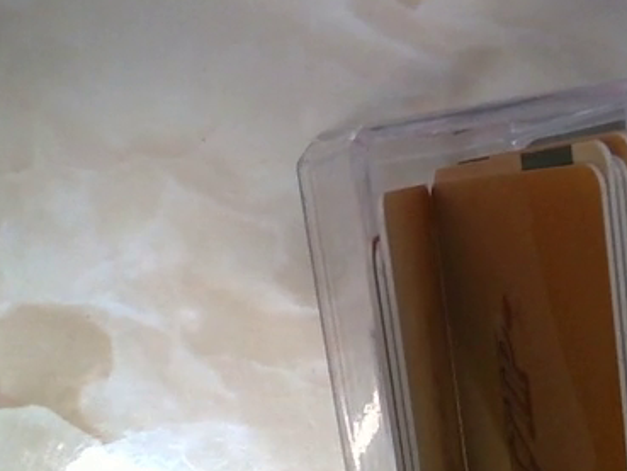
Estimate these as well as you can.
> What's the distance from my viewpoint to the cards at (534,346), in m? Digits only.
0.082
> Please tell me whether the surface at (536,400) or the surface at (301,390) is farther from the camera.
surface at (301,390)
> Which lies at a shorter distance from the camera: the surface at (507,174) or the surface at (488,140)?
surface at (507,174)
